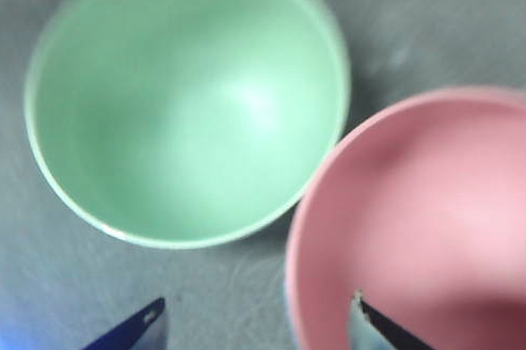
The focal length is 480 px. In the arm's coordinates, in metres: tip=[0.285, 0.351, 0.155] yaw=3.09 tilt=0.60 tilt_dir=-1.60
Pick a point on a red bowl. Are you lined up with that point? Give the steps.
Red bowl: pixel (448, 208)
Spot straight below the gripper: (261, 319)
Offset right in the picture ≈ 0.096 m
Offset up in the picture ≈ 0.056 m
Picture right, in the arm's axes = (cos(yaw), sin(yaw)) = (cos(3.09), sin(3.09)) = (-0.999, 0.052)
Picture up, in the arm's axes = (-sin(yaw), cos(yaw)) = (-0.052, -0.999)
Move = offset right · picture right + offset up · picture up = 0.096 · (-0.999, 0.052) + 0.056 · (-0.052, -0.999) = (-0.099, -0.051) m
Goal = tip + move = (0.285, 0.351) + (-0.099, -0.051) = (0.186, 0.300) m
Length of the move = √((-0.099)² + (-0.051)²) = 0.111 m
Lined up (within 0.02 m)? 0.111 ≥ 0.02, so no
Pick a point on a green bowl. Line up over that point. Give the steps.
Green bowl: pixel (188, 85)
Spot straight below the gripper: (261, 319)
Offset right in the picture ≈ -0.045 m
Offset up in the picture ≈ 0.140 m
Picture right, in the arm's axes = (cos(yaw), sin(yaw)) = (cos(3.09), sin(3.09)) = (-0.999, 0.052)
Picture up, in the arm's axes = (-sin(yaw), cos(yaw)) = (-0.052, -0.999)
Move = offset right · picture right + offset up · picture up = -0.045 · (-0.999, 0.052) + 0.140 · (-0.052, -0.999) = (0.038, -0.142) m
Goal = tip + move = (0.285, 0.351) + (0.038, -0.142) = (0.323, 0.209) m
Length of the move = √(0.038² + (-0.142)²) = 0.147 m
Lined up before moving (within 0.02 m)? 0.147 ≥ 0.02, so no
